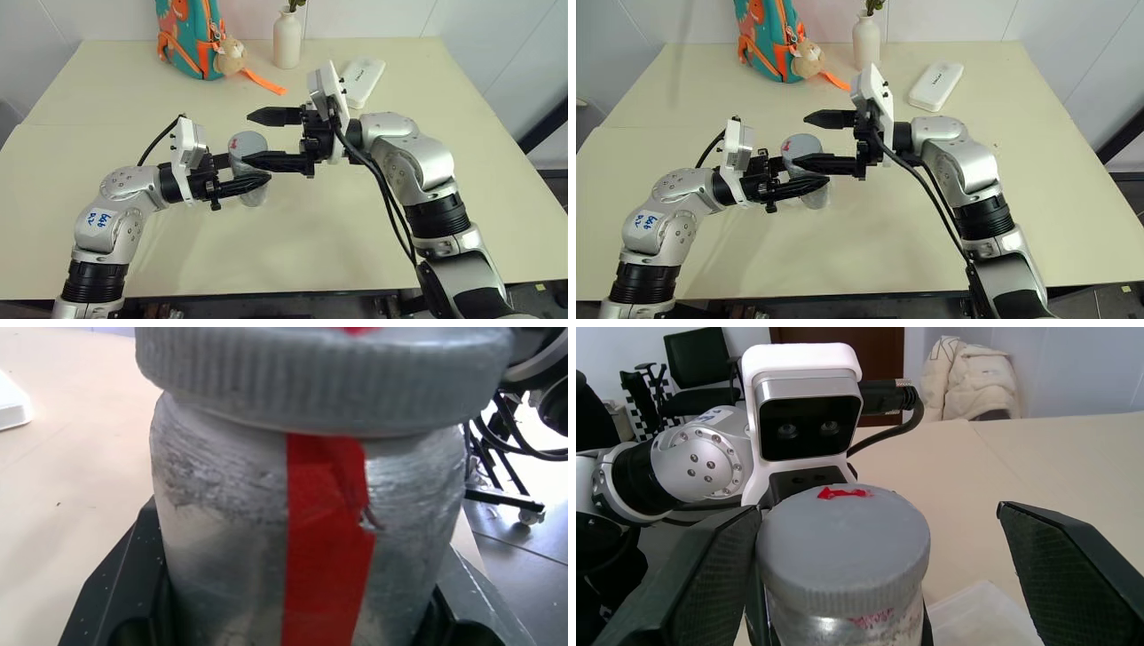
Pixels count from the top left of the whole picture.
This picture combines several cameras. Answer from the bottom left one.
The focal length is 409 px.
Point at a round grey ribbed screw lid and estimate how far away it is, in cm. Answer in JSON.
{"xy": [323, 351], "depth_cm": 4.9}
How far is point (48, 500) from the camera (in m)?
0.284
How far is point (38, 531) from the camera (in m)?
0.258
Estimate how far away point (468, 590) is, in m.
0.063
